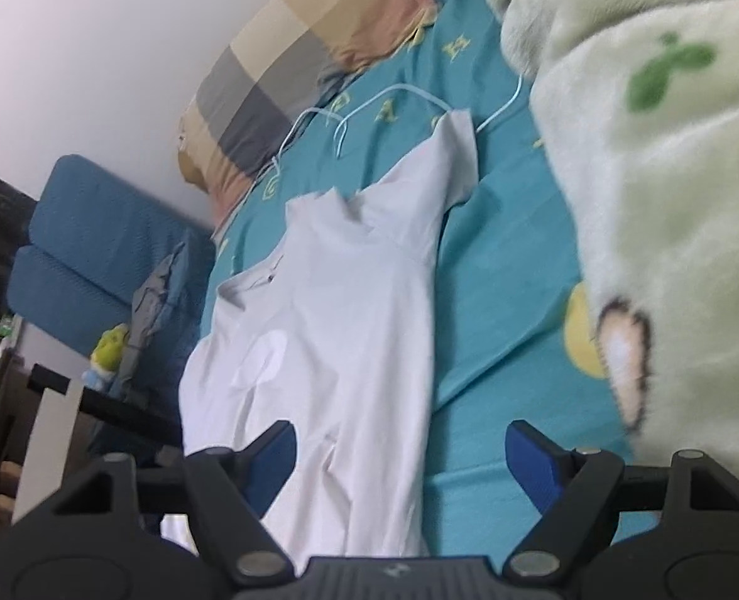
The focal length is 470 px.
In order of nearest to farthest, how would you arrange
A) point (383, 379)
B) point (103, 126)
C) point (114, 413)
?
point (383, 379) → point (114, 413) → point (103, 126)

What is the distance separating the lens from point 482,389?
0.309 meters

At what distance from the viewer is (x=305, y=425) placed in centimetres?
39.8

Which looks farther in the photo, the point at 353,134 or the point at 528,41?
the point at 353,134

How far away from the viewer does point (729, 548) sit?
4.6 cm

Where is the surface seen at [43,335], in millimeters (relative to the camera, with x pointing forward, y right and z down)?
(1658, -1412, 138)

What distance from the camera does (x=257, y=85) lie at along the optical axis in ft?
3.143

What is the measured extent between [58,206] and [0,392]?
73.8 centimetres

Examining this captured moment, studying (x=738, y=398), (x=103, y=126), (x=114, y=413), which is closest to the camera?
(x=738, y=398)

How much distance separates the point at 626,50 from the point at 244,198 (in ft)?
3.062

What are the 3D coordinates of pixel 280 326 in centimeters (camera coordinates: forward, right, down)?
(51.3, -9.9, 2.9)

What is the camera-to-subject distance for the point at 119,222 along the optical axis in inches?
53.02

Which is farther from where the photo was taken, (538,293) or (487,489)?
(538,293)

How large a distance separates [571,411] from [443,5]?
0.799 m

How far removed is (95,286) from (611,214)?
5.361 feet

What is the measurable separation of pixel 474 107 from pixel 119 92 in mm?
1126

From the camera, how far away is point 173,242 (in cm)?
142.3

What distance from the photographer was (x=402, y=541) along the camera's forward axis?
0.274 m

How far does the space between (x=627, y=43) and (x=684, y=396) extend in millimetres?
137

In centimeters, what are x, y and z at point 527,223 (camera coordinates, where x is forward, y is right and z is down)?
(36.4, 12.8, -6.3)

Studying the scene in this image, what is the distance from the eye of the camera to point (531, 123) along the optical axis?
0.403m

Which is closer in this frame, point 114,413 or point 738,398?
point 738,398

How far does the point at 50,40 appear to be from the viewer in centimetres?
96.4
